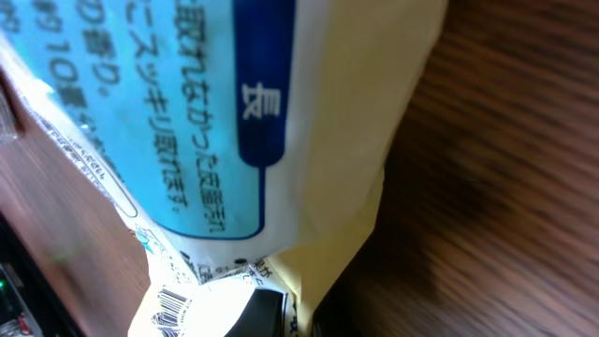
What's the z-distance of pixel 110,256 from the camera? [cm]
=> 21.1 centimeters.
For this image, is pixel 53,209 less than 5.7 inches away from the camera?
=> No.
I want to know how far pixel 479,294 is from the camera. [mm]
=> 71 millimeters.
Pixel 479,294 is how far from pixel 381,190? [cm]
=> 3.3 centimeters.
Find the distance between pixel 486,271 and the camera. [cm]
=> 6.9 centimeters.
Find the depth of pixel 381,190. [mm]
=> 78 millimeters.
